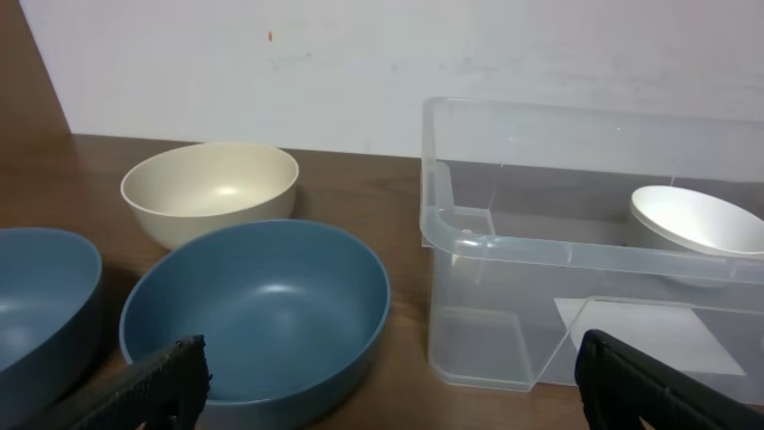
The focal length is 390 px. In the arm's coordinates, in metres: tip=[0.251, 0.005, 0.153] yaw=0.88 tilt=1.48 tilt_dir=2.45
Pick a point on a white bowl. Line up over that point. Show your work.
White bowl: at (704, 221)
Where the gripper would land: below the picture
Offset right in the picture ≈ 0.318 m
Offset up in the picture ≈ 0.253 m
Picture right, in the arm's axes = (cos(yaw), sin(yaw)) = (cos(0.88), sin(0.88)) = (0.637, 0.771)
Picture up, in the arm's axes = (-sin(yaw), cos(yaw)) = (-0.771, 0.637)
Move = offset right * picture right + offset up * picture up = 0.318 * (0.637, 0.771) + 0.253 * (-0.771, 0.637) = (0.008, 0.406) m
Goal = tip + move = (0.251, 0.005) + (0.008, 0.406) = (0.259, 0.411) m
Length of the move = sqrt(0.008^2 + 0.406^2) = 0.406 m
Lined up to begin with (within 0.02 m)? 0.406 >= 0.02, so no
